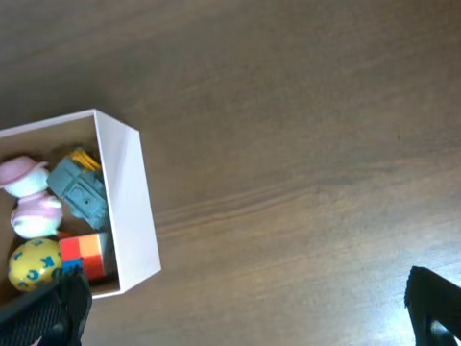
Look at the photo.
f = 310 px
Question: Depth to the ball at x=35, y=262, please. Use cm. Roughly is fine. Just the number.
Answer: 35

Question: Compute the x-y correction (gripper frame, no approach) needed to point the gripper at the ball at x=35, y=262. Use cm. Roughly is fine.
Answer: left 24; down 17

